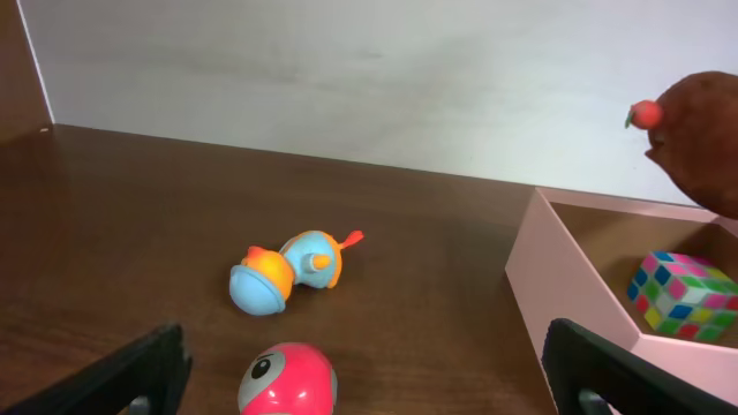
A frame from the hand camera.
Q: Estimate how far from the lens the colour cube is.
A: 32.2 centimetres
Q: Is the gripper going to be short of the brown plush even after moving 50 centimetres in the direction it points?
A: no
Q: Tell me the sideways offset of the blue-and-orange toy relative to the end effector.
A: left 5.5 centimetres
